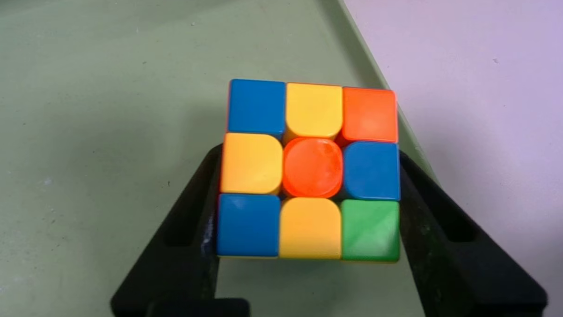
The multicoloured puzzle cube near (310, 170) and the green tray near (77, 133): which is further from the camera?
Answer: The green tray, by depth.
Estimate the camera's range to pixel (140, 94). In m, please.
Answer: Around 0.151 m.
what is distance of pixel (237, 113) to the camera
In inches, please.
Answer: Roughly 4.0 in.
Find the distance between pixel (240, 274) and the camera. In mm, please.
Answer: Around 138 mm.
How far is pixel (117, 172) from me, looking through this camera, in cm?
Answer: Around 14.3 cm.
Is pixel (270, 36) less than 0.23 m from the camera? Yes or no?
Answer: Yes
